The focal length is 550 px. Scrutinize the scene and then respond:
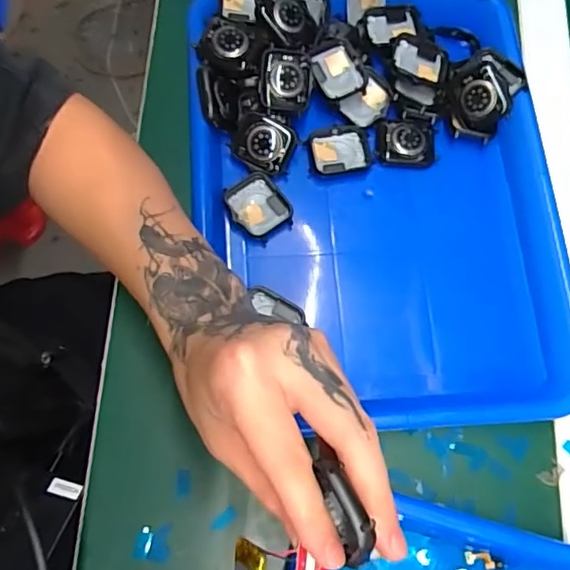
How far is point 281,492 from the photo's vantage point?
0.21 m

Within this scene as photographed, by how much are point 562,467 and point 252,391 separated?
0.831ft

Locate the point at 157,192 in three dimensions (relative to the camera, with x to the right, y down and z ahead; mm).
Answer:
(-77, -56, 331)

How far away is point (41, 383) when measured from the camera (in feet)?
1.51

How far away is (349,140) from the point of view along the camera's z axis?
40.7 centimetres

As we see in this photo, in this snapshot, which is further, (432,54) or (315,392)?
(432,54)

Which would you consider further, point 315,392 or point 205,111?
point 205,111

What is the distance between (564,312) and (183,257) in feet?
0.81

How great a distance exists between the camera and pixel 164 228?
1.030ft

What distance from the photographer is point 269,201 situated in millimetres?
391

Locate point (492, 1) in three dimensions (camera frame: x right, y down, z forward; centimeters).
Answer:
(15.9, -21.7, 42.5)

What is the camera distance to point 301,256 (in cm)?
38.7

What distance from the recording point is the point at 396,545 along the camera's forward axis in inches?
8.13

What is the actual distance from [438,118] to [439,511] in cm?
27.2

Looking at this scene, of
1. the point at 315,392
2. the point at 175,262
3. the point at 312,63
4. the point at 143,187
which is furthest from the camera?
the point at 312,63

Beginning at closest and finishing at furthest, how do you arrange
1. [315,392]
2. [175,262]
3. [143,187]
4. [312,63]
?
[315,392], [175,262], [143,187], [312,63]

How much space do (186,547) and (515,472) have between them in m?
0.21

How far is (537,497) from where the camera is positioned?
1.147 feet

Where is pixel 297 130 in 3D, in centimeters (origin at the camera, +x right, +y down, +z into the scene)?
(0.9, -11.2, 39.9)

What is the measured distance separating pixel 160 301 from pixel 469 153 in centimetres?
26.1

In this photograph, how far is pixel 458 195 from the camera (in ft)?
1.33

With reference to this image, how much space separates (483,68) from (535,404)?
9.14 inches

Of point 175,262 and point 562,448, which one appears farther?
point 562,448
